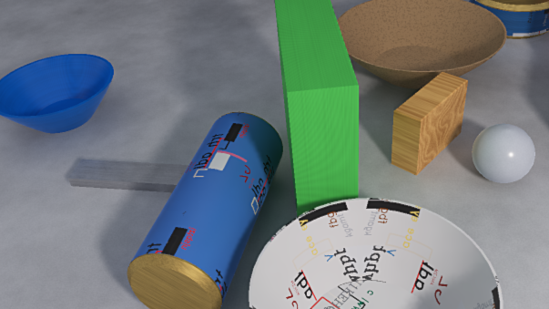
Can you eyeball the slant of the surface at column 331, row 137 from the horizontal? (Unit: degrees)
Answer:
90
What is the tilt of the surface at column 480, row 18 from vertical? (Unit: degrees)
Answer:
39
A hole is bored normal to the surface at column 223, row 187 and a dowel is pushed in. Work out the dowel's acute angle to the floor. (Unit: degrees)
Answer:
64
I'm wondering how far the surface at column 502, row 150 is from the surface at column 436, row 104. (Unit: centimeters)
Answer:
5.2
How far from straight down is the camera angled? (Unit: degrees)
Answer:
51
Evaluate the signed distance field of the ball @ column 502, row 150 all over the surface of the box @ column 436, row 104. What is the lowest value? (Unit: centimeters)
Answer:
2.4
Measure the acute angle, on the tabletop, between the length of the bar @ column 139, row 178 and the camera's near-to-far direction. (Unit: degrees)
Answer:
75
